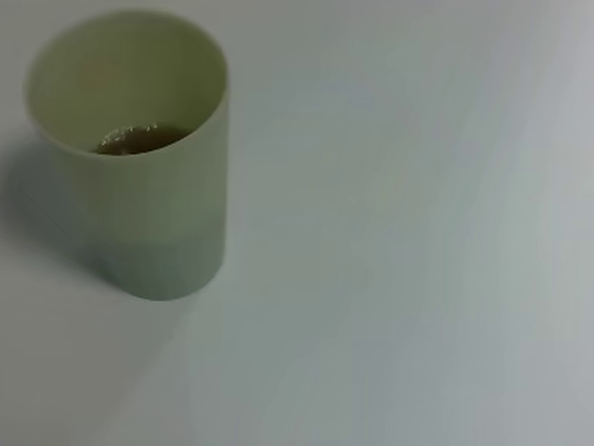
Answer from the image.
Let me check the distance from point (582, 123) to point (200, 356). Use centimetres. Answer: 22.5 cm
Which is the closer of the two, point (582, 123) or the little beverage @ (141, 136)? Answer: the little beverage @ (141, 136)
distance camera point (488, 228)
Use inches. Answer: 16.9 in
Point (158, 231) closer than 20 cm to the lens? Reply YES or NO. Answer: NO
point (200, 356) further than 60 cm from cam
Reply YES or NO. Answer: NO
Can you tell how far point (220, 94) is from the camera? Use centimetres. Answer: 34.5 cm
